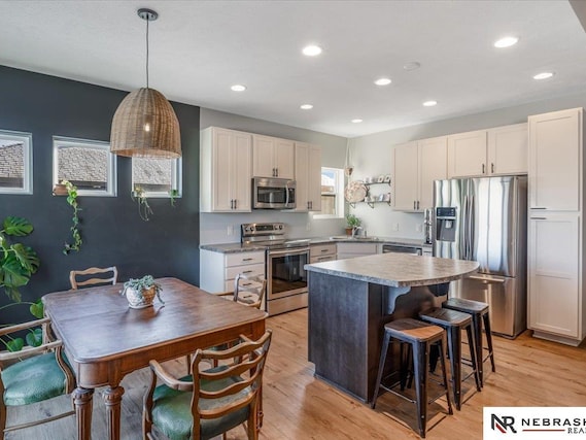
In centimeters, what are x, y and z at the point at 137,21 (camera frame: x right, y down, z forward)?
(-107, -136, 238)

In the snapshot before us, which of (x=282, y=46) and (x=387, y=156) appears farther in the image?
(x=387, y=156)

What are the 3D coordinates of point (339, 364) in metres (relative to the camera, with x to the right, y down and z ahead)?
(0.35, 1.09, 2.69)

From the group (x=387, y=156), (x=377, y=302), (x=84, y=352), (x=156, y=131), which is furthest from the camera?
(x=387, y=156)

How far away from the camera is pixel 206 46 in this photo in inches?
109

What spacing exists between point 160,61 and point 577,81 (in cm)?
409

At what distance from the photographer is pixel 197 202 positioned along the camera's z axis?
4.47 meters

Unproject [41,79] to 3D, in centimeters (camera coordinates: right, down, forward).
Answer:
(-241, -134, 329)

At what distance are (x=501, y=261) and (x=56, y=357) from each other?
13.3ft

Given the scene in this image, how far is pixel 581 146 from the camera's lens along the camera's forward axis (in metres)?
3.54

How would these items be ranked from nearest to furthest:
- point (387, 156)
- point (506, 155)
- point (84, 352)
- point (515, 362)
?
1. point (84, 352)
2. point (515, 362)
3. point (506, 155)
4. point (387, 156)

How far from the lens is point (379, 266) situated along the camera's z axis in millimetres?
2795

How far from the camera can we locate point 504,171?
4.24 metres

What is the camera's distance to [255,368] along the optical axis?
1766 mm

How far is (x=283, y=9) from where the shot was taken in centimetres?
227

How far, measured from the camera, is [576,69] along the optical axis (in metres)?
3.36

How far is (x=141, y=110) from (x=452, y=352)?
2567 mm

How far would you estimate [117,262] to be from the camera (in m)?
3.79

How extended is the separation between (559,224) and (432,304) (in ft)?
5.91

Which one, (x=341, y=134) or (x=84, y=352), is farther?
(x=341, y=134)

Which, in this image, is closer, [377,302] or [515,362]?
[377,302]

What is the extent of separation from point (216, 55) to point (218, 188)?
69.5 inches

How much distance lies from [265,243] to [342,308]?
2262 mm
